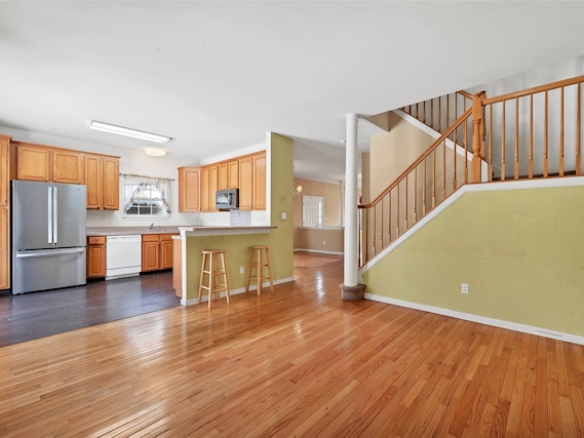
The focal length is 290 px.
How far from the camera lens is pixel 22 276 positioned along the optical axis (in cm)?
422

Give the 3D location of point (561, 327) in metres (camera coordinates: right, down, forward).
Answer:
(2.58, 1.04, 2.78)

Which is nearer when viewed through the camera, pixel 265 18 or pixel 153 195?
pixel 265 18

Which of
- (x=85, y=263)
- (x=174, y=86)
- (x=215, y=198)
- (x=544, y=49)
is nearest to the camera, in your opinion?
(x=544, y=49)

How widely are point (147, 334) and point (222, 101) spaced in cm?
275

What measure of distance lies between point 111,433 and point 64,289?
4.04 m

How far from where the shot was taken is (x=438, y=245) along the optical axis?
3.52 metres

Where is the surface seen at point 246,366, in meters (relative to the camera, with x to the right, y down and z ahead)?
(-0.35, 1.15, 2.23)

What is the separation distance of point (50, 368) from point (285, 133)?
13.7ft

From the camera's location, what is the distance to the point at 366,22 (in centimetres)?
213

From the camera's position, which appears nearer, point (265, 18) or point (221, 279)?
point (265, 18)

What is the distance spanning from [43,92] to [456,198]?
4.94 m

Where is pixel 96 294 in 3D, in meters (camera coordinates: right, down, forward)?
(-2.91, 1.13, 4.21)

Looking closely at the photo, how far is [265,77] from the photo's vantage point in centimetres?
293

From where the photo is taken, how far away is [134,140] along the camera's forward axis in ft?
17.3

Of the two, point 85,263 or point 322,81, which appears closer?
point 322,81

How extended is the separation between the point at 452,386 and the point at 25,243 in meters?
5.69

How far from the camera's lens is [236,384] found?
1991 millimetres

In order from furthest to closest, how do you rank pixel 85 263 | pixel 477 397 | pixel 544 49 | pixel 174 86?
pixel 85 263
pixel 174 86
pixel 544 49
pixel 477 397

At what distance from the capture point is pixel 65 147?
5.15 m

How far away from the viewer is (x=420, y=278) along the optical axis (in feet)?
12.0

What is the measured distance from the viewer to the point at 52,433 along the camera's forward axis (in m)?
1.51

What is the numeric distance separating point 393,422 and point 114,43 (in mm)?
3378
